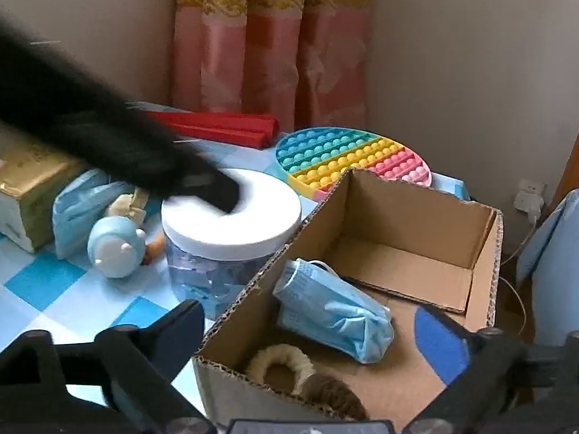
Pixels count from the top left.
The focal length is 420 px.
Sliding the blue face mask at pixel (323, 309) over to the white lid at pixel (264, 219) would move it in the image in this vertical direction: up.
If the robot picked up the blue face mask, it would carry it to the brown cardboard box at pixel (413, 244) by moving it to the right in the frame.
If the cream scrunchie were picked up and set down at the brown cardboard box at pixel (413, 244), it would have traveled across the image to the right.
The horizontal direction the white lid must move in the image to reach the brown cardboard box at pixel (413, 244) is right.
the cream scrunchie is the destination; in depth from the camera, the brown cardboard box at pixel (413, 244) goes closer
